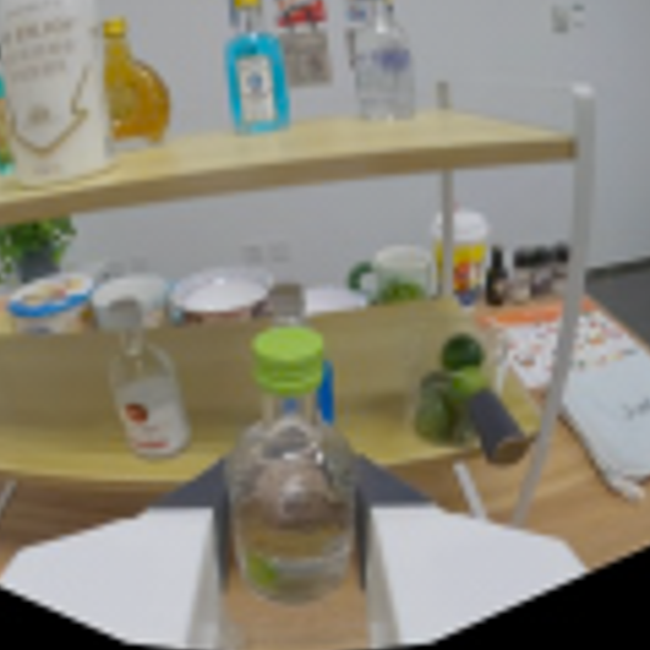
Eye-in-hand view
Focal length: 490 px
Need to know the nearer one: the two-tier wooden shelf at (281, 166) or the blue-labelled bottle at (259, 79).
the two-tier wooden shelf
distance from the blue-labelled bottle at (259, 79) to the two-tier wooden shelf at (281, 166) in millimetres?
approx. 126mm
Hey, which is nearer the camera, pixel (619, 314) or the white bottle at (51, 40)?
the white bottle at (51, 40)
Depth estimate for the amber bottle at (133, 90), please. Measure in millimetres.
approx. 269mm
Is the camera more than 470mm away from pixel (428, 363)? Write 1 for yes and 0 for no.
0
